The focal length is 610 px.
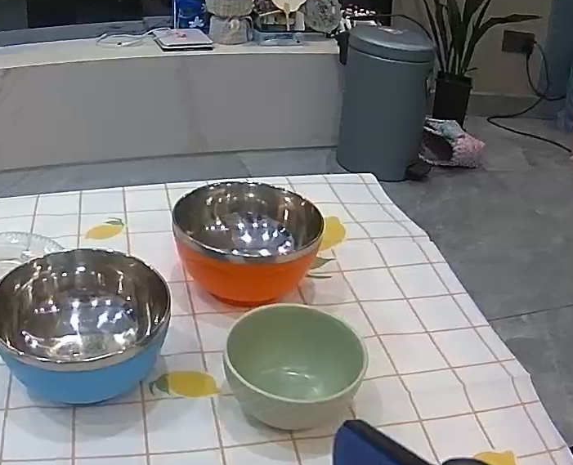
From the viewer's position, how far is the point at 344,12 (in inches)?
73.22

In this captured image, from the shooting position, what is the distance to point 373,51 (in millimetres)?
1592

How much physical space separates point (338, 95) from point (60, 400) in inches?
61.63

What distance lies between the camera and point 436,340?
1.706ft

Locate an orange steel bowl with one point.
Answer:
(247, 241)

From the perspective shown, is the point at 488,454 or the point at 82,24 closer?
the point at 488,454

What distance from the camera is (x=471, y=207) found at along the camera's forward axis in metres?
1.67

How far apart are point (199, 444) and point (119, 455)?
55 mm

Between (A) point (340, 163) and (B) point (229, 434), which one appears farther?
(A) point (340, 163)

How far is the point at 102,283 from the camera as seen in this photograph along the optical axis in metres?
0.44

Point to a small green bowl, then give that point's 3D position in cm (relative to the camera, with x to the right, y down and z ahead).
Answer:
(296, 365), at (0.9, 9.8, 45.1)

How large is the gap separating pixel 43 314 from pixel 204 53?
52.71 inches

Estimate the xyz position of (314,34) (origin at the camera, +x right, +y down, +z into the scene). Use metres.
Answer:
(0.105, -0.611, 1.847)

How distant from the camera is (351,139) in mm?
1768

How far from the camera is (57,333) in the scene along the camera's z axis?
41.8cm

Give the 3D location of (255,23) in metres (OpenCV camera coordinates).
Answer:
(-0.072, -0.626, 1.773)

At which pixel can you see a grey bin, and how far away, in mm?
(384,100), 1640 mm

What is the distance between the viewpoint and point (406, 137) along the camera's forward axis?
1.71m

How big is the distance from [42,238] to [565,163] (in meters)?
1.98

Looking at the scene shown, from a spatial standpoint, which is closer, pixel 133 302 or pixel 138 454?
pixel 138 454

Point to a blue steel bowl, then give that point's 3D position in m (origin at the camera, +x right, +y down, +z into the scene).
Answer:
[79, 325], at (-0.150, 0.068, 0.426)
